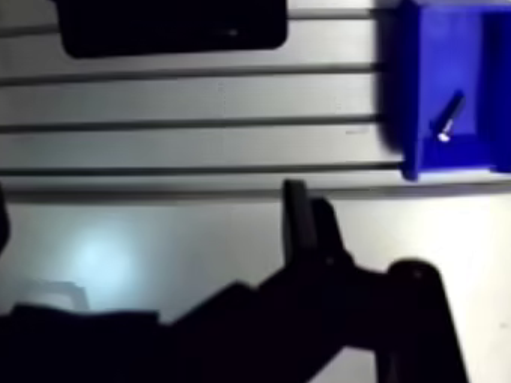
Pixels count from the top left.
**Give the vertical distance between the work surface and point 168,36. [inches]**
about 0.0 inches

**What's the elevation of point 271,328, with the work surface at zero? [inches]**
about 16.3 inches

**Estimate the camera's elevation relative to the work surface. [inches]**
about 19.3 inches

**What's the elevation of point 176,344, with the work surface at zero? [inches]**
about 16.6 inches

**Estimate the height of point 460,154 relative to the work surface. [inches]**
about 0.8 inches

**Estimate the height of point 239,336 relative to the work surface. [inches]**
about 16.5 inches

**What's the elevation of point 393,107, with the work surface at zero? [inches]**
about 0.0 inches

